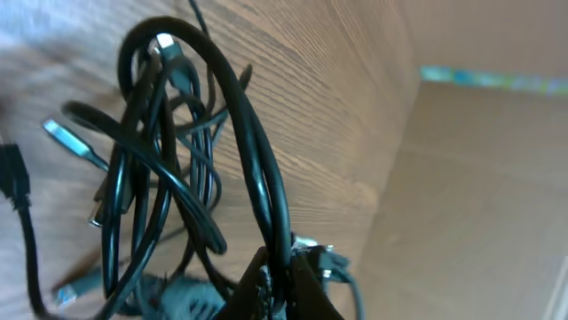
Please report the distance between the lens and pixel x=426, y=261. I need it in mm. 783
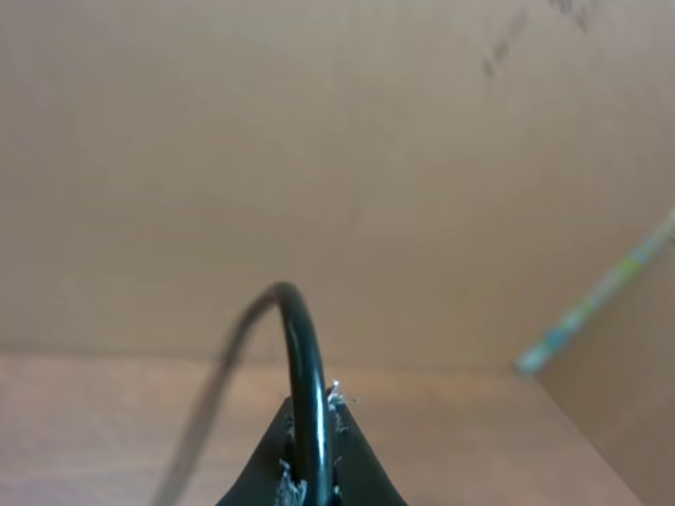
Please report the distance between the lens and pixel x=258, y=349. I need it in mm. 719
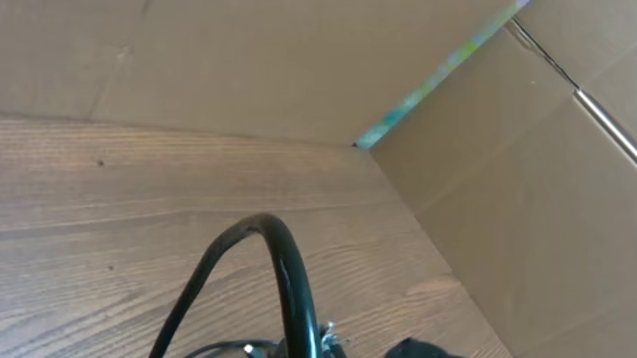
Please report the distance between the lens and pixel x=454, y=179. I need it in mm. 1071
